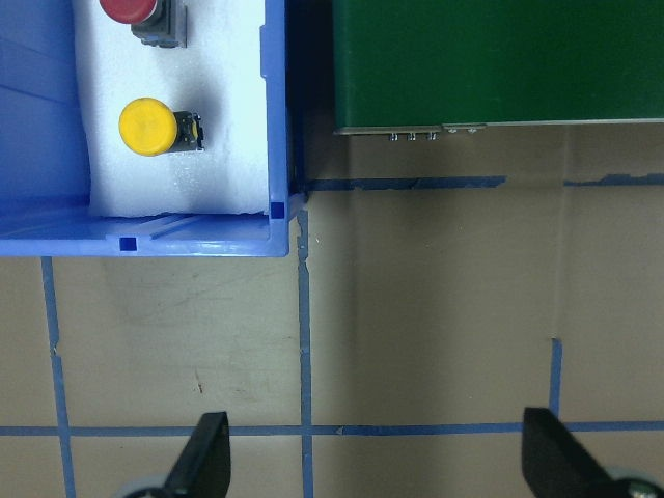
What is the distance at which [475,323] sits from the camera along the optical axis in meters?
0.452

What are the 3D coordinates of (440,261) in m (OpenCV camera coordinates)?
(0.096, 0.013, 0.443)

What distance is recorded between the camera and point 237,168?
1.316 ft

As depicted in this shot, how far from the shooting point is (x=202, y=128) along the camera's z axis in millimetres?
396

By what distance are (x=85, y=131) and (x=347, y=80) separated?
8.72 inches

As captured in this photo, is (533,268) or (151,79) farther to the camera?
(533,268)

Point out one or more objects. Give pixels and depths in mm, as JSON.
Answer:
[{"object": "yellow button", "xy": [144, 127], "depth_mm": 323}]

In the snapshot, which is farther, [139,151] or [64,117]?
[64,117]

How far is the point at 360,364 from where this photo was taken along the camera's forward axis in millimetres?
460

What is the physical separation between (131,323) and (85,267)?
6.7 centimetres

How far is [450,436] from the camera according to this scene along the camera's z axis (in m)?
0.471

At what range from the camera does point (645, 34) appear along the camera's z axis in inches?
13.59

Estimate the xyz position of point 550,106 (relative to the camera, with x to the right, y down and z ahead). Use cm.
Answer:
(15.7, -10.4, 35.2)

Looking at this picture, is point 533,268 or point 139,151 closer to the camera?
point 139,151

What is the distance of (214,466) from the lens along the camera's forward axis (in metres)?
0.130

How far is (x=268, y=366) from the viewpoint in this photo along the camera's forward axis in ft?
1.513

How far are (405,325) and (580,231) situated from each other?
0.593ft

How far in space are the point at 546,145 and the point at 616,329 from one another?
187 millimetres
